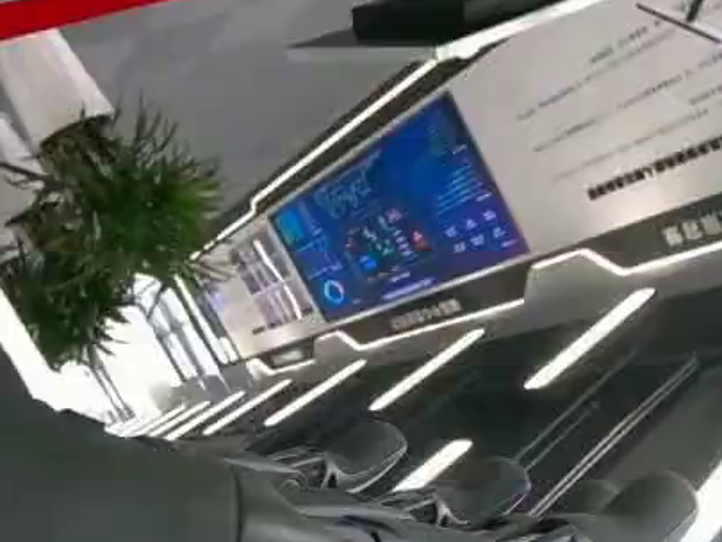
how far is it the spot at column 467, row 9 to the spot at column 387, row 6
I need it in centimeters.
16.0 centimeters
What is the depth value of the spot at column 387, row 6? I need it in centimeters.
113.5 centimeters
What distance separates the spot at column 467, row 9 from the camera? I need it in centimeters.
101.7 centimeters
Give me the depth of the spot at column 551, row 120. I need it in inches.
230.2 inches
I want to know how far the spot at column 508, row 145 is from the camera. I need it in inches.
242.1 inches
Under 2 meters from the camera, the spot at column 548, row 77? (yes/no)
no
